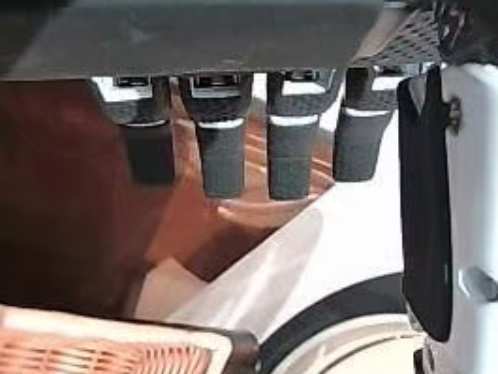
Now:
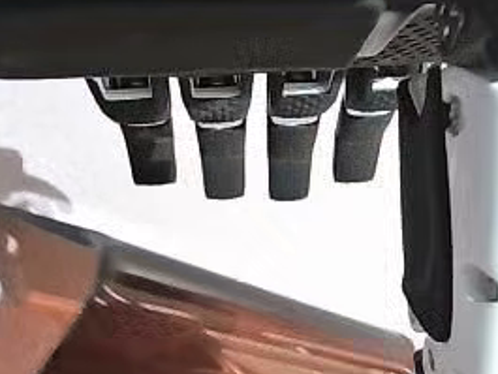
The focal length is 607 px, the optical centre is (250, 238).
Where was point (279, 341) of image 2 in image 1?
hidden
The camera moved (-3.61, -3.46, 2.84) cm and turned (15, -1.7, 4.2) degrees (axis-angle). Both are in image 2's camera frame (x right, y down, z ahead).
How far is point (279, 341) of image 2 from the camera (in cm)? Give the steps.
Same point in image 1: hidden, so can't triangulate
Estimated depth ≈ 39.4 cm
